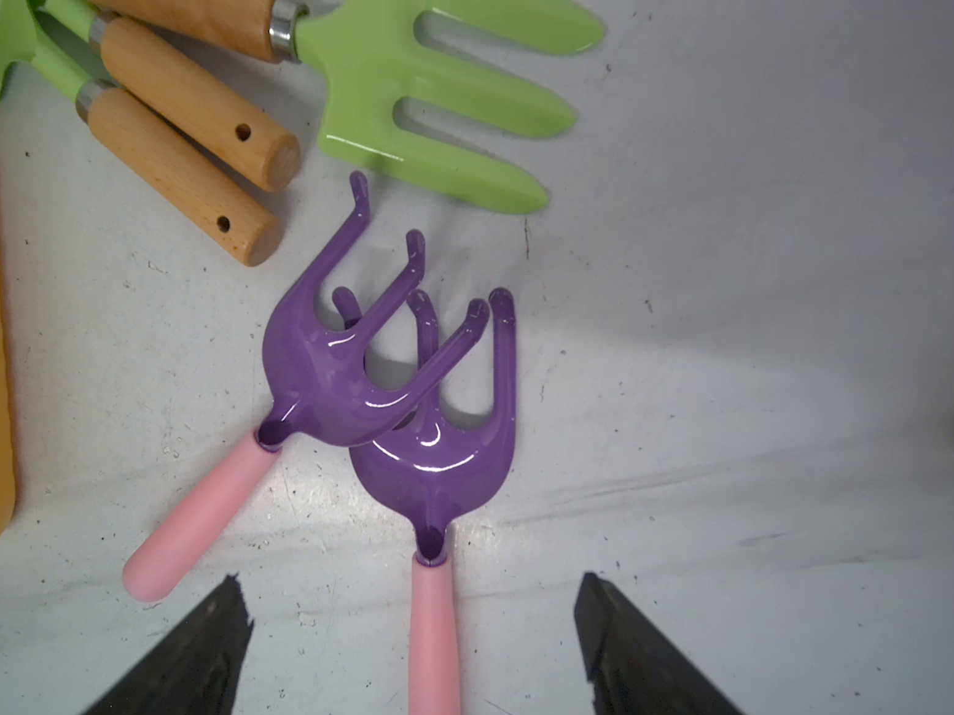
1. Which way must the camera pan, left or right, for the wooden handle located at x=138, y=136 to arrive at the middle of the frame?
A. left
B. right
A.
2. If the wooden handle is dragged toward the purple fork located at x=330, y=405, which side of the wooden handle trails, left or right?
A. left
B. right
A.
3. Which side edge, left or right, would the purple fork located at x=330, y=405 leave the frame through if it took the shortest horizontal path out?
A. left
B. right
A.
